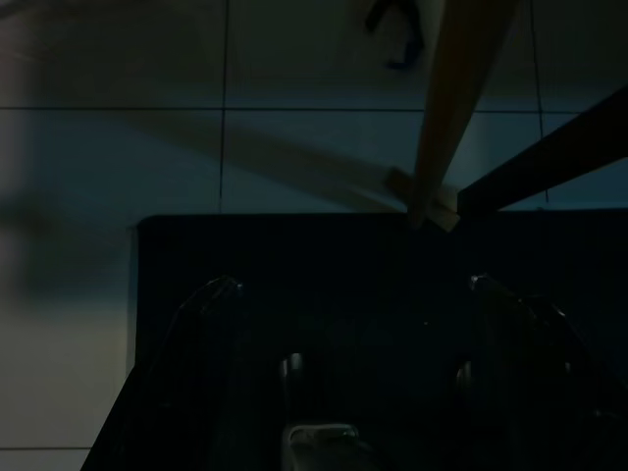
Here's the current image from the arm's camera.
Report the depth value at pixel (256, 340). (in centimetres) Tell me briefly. Measured from the camera, pixel (256, 340) is 67.6cm away.
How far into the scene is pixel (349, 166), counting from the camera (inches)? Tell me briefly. Pixel (349, 166) has a depth from the camera of 28.7in.
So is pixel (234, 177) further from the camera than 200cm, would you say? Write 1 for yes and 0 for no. 0
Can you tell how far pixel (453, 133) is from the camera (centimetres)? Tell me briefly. The depth of pixel (453, 133) is 42.7cm.
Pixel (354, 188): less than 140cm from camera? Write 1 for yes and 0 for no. 1
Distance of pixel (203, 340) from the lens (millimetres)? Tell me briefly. The estimated depth of pixel (203, 340) from the camera is 80mm.
